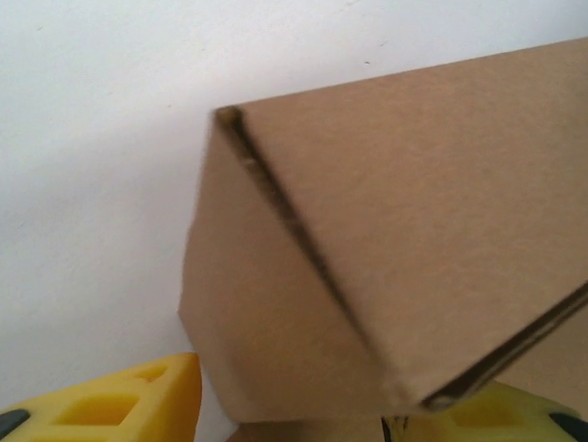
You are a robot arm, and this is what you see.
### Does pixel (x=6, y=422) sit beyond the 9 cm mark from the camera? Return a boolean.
false

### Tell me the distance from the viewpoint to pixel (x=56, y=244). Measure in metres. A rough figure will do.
approximately 0.13 m

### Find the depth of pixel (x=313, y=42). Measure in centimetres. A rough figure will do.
approximately 21 cm

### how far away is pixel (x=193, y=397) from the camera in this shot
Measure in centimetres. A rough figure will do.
approximately 9 cm

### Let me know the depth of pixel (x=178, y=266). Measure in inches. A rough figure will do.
approximately 5 in

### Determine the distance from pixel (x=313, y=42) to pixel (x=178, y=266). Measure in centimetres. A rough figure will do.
approximately 14 cm

